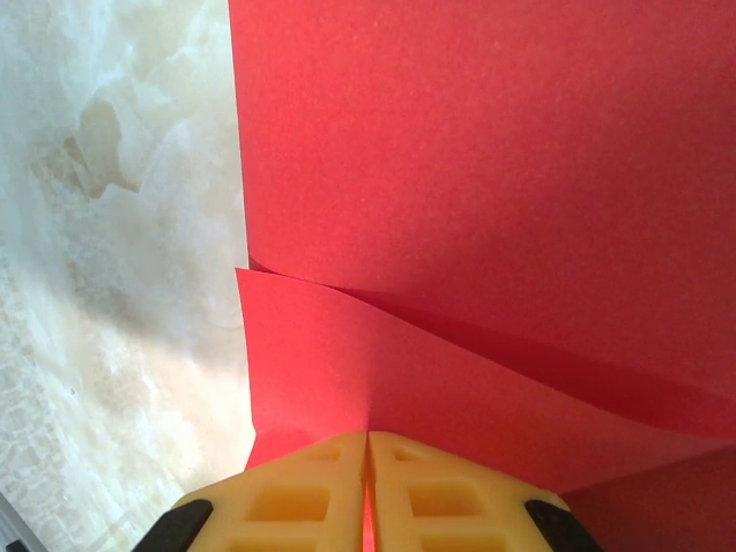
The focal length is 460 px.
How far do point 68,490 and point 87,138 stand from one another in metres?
0.212

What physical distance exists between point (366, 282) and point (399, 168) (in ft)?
0.069

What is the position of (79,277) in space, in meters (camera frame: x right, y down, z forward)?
(-0.105, 0.001, 0.164)

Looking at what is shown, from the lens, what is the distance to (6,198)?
0.192 metres

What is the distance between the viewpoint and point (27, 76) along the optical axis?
0.493 feet

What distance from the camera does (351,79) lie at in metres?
0.073

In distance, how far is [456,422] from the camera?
0.076 meters

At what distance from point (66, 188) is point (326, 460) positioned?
13.6cm

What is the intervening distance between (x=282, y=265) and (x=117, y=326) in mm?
93

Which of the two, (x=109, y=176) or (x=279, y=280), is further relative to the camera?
(x=109, y=176)

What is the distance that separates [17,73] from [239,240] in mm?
121

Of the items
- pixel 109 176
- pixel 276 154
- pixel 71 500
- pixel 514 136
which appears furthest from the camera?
pixel 71 500

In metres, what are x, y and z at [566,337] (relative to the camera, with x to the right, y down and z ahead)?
(0.027, 0.009, 0.062)

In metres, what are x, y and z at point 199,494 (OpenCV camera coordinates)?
(-0.025, 0.032, 0.065)

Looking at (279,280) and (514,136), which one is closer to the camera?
(514,136)

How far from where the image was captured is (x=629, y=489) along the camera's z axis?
0.202 feet

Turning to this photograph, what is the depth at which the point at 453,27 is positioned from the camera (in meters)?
0.061

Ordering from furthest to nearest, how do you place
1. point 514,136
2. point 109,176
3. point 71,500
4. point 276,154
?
point 71,500
point 109,176
point 276,154
point 514,136

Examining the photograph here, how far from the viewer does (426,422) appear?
0.080 m

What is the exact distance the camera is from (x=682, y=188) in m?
0.051

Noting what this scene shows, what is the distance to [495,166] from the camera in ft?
0.206

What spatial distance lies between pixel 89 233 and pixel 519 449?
0.482 ft

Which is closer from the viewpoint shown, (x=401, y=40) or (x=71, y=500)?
(x=401, y=40)
